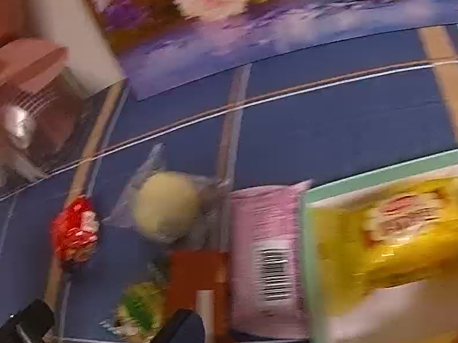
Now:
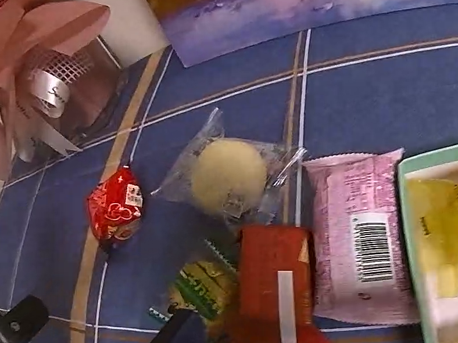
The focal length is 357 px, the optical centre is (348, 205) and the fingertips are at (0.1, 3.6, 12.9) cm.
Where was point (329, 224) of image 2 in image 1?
[240, 249]
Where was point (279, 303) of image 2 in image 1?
[201, 319]
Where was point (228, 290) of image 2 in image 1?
[163, 306]
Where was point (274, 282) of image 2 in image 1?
[196, 300]
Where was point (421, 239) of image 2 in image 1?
[319, 263]
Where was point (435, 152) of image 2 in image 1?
[336, 183]
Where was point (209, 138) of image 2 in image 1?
[150, 171]
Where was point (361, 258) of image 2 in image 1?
[265, 280]
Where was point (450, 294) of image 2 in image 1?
[341, 313]
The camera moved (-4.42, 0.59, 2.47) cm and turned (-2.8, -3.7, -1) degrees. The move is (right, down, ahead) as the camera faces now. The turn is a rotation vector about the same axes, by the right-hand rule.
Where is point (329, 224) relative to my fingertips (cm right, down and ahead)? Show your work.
Same point in image 1: (240, 249)
Lens distortion: too large to triangulate
Estimated depth ≈ 19.8 cm
Right of the camera = (x - centre x) · depth / focal length = (329 - 348) · 19.8 / 357 = -1.1 cm
Down from the camera = (y - centre y) · depth / focal length = (224 - 205) · 19.8 / 357 = 1.1 cm
Offset = (right, down, depth) - fingertips = (-1.1, 1.1, 19.8) - (0.1, 3.6, 12.9) = (-1.2, -2.5, 6.9) cm
Would the fingertips close on that exact spot? no
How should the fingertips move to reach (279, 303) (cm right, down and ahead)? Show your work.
Same point in image 1: (201, 319)
Lens distortion: too large to triangulate
Estimated depth ≈ 18.9 cm
Right of the camera ≈ -3.8 cm
Down from the camera ≈ 5.4 cm
Offset = (right, down, depth) - fingertips = (-3.8, 5.4, 18.9) - (0.1, 3.6, 12.9) = (-3.9, 1.8, 6.0) cm
Would the fingertips close on that exact spot? no
